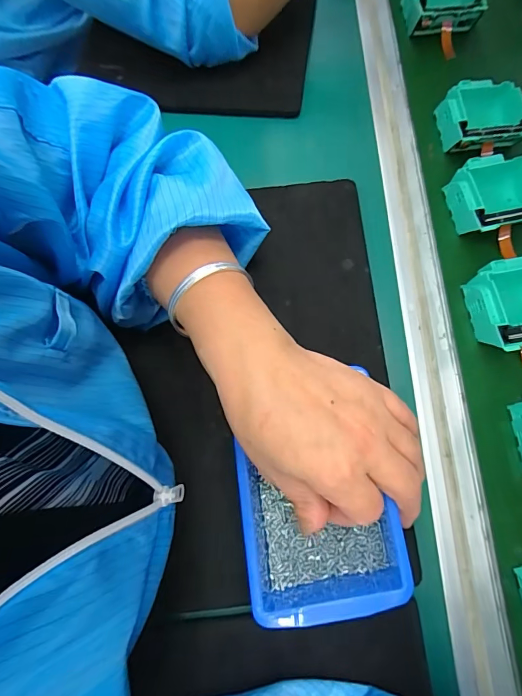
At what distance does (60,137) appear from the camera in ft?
0.894

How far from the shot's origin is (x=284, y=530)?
288 mm

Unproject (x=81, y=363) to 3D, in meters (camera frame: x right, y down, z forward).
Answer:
(-0.107, 0.008, 0.260)

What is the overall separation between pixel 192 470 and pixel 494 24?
656mm

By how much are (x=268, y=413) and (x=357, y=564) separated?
5.49 inches

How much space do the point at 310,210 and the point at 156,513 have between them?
0.925 feet

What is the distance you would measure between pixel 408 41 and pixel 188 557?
1.933ft

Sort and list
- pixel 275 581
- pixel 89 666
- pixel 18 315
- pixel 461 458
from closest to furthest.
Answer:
pixel 89 666 < pixel 18 315 < pixel 275 581 < pixel 461 458

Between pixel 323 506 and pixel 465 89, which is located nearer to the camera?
pixel 323 506

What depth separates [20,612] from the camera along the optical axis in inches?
6.72

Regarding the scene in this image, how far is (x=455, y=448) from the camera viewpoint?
31.2 centimetres

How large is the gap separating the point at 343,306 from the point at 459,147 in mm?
212

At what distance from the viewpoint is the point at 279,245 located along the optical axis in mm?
360

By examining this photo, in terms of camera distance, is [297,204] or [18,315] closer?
[18,315]

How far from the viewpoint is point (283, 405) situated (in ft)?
0.753

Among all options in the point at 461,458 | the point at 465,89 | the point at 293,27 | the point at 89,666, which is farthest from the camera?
the point at 293,27

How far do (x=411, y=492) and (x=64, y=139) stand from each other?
31.8 centimetres

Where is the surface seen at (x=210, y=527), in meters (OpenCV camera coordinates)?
(-0.036, 0.139, 0.328)

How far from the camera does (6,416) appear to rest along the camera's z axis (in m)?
0.193

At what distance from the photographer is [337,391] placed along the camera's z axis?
23.9cm

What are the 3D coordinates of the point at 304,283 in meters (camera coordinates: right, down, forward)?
(0.042, -0.059, 0.350)

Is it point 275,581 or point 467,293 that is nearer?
point 275,581

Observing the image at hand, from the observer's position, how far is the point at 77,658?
0.182 meters
